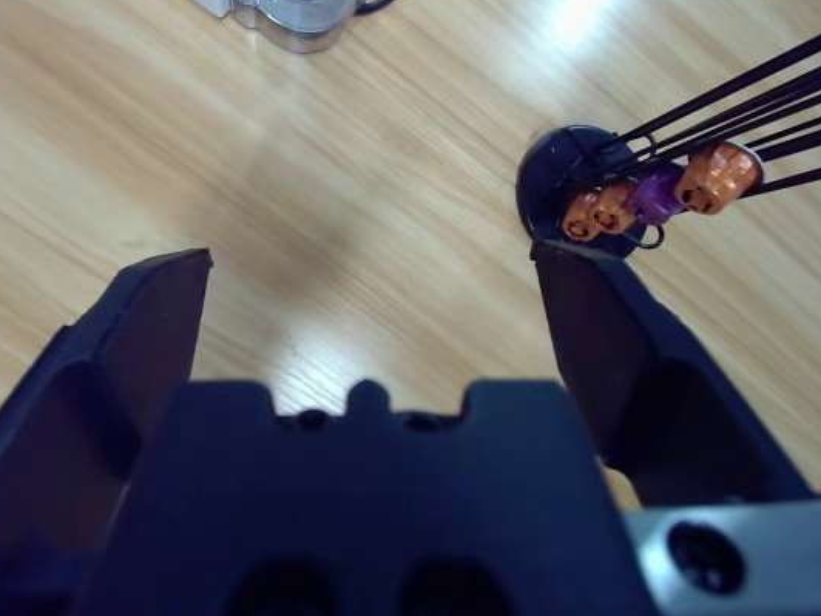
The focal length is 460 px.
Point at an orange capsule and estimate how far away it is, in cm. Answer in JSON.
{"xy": [726, 170], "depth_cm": 21.1}
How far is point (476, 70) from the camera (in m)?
0.34
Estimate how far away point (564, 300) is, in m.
0.11
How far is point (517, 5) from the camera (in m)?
0.35
